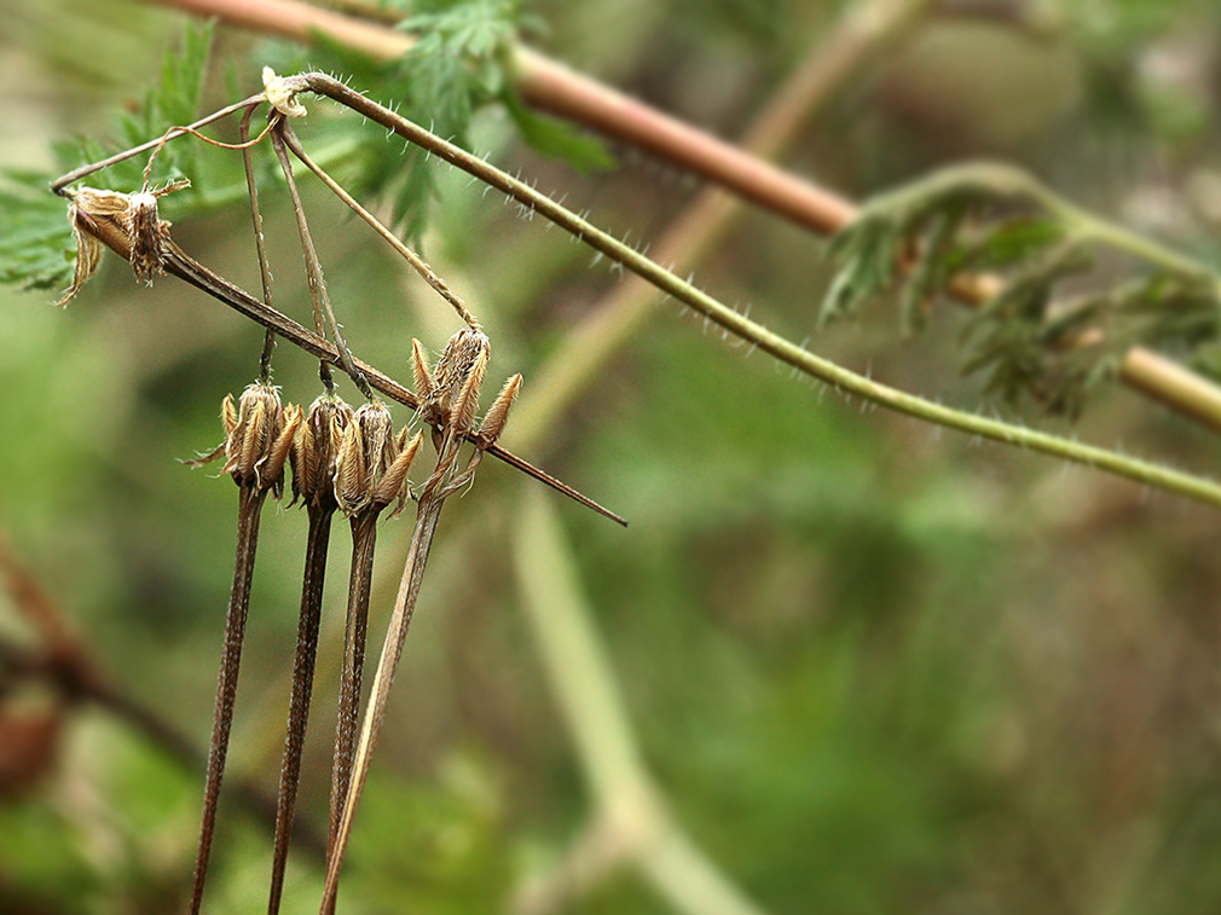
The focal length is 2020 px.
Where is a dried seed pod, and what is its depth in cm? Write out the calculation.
Pixel: (128, 220)
Opposite edges: (57, 299), (187, 184)
Apparent span = sqrt((187 - 57)^2 + (299 - 184)^2) = 174 px
Real span: about 1.1 cm
Distance = focal length * real span / apparent span = 2020 * 1.1 / 174 = 12.8 cm
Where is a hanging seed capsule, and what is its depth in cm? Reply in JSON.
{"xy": [317, 450], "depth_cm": 12.7}
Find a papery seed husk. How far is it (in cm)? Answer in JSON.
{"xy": [255, 432], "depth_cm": 12.7}
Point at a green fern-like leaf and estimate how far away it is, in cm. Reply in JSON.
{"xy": [41, 215], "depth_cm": 15.4}
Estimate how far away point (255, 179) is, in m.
0.148
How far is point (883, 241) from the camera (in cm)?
16.5
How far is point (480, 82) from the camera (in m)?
0.156
